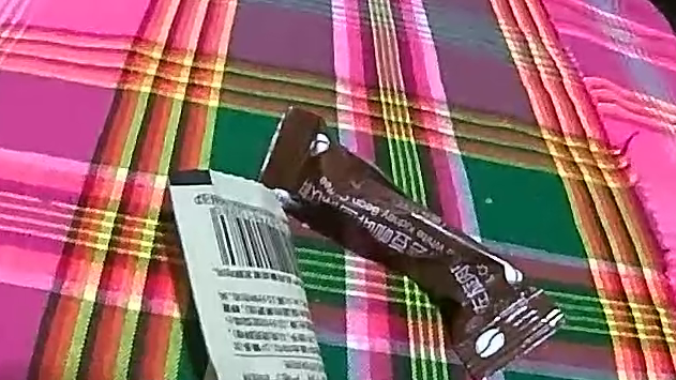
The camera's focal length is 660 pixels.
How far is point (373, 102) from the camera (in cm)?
20.7
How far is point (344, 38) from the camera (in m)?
0.231
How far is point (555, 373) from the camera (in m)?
0.150
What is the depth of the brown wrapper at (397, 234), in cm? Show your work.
Physical size ≈ 8.1 cm
Edge pixels: (279, 127), (526, 351)
Size in the image = sqrt((526 - 279)^2 + (351 - 127)^2) = 333 px
Distance from the camera = focal length * physical size / size in the image = 660 * 8.1 / 333 = 16.1 cm
